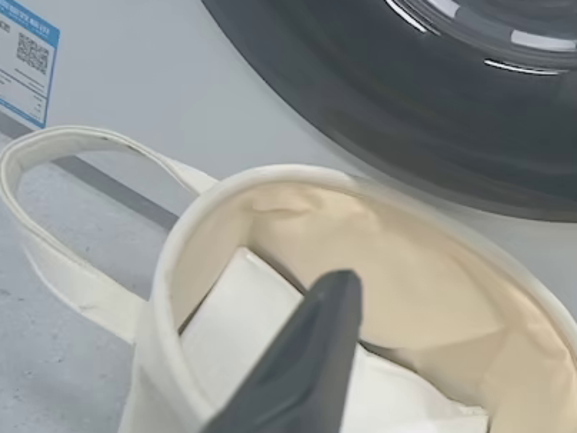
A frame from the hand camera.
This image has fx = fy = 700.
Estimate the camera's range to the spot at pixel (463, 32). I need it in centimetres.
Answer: 42.8 centimetres
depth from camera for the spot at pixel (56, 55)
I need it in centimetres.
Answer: 61.7 centimetres
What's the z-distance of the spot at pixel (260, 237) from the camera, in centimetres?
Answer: 53.6 centimetres
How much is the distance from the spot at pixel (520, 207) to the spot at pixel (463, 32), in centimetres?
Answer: 11.8 centimetres
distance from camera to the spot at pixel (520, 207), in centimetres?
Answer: 44.1 centimetres
